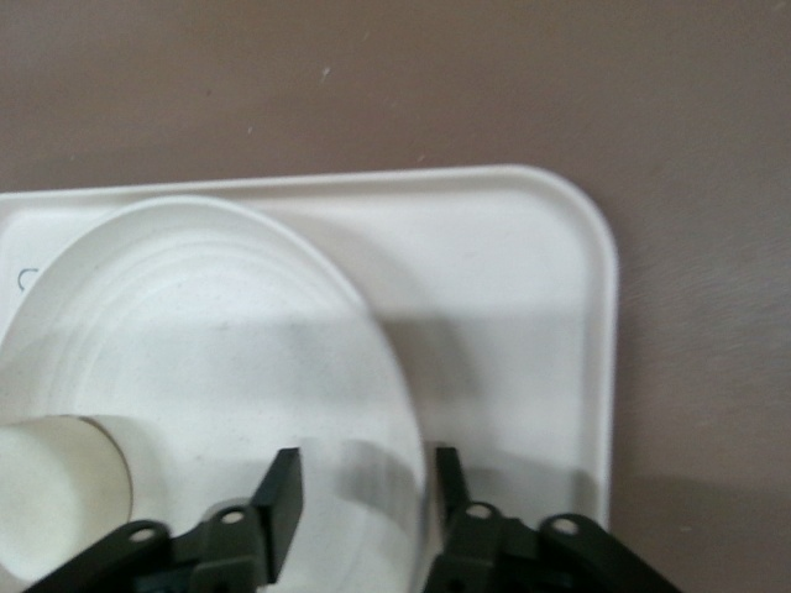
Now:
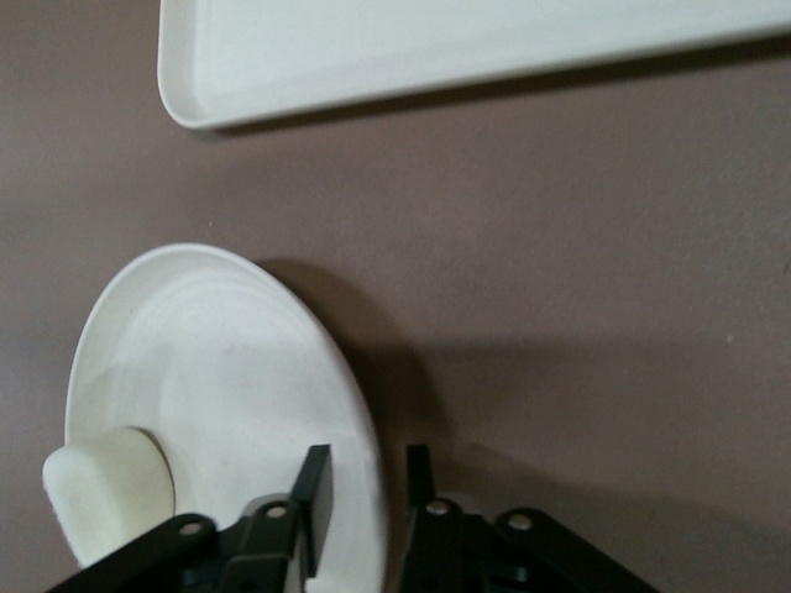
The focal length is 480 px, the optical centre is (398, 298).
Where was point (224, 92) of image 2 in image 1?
out of view
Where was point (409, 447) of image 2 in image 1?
on the gripper
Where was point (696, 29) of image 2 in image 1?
out of view
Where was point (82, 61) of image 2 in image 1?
out of view
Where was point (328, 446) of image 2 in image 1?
on the gripper
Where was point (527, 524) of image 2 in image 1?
on the gripper
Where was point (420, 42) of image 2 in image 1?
out of view
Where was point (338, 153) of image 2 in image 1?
out of view
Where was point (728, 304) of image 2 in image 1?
out of view
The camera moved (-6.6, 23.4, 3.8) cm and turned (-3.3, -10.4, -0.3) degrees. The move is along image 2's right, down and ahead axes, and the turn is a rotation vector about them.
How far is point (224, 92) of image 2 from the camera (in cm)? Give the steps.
Same point in image 1: out of view, so can't triangulate
Estimated depth ≈ 22.8 cm
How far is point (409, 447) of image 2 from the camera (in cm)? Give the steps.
Same point in image 1: it moves with the camera, so can't triangulate
Estimated depth ≈ 15.6 cm
